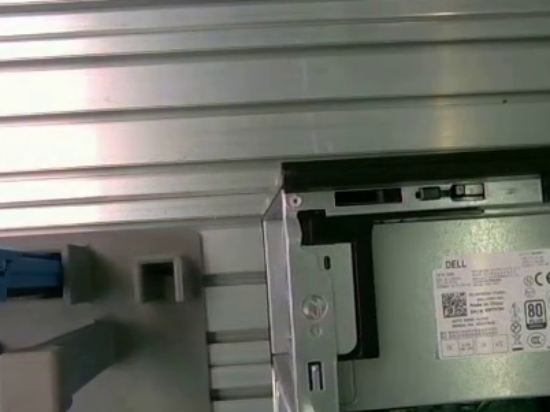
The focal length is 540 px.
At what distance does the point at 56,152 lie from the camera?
37.6cm

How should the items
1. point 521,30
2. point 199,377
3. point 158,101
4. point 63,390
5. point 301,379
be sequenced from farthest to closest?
point 521,30 → point 158,101 → point 199,377 → point 63,390 → point 301,379

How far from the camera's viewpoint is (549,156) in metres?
0.221

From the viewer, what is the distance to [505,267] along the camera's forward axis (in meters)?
0.227

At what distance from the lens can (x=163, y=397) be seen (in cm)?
35.7

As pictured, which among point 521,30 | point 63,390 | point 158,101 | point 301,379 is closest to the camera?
point 301,379

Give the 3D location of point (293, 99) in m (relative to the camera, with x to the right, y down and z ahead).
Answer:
(0.013, -0.075, 0.392)

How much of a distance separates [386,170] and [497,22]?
0.255 m

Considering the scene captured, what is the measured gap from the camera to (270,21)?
0.396m

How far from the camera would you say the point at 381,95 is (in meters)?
0.397

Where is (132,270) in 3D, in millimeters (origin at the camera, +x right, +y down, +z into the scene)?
(-98, 44, 364)

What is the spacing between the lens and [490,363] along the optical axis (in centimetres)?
22.2

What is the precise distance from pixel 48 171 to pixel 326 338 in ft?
0.842

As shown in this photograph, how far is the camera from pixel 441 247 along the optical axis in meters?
0.225

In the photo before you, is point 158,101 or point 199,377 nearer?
point 199,377

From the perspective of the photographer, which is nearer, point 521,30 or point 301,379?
point 301,379

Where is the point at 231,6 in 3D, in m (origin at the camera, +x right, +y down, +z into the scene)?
(-0.031, -0.142, 0.395)

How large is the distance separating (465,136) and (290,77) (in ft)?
0.434

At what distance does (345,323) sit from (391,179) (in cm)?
5.9

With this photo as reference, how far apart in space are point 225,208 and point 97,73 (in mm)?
131

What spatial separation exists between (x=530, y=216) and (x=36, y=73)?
0.329 metres

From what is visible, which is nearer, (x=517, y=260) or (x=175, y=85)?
(x=517, y=260)

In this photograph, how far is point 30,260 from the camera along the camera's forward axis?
0.280m
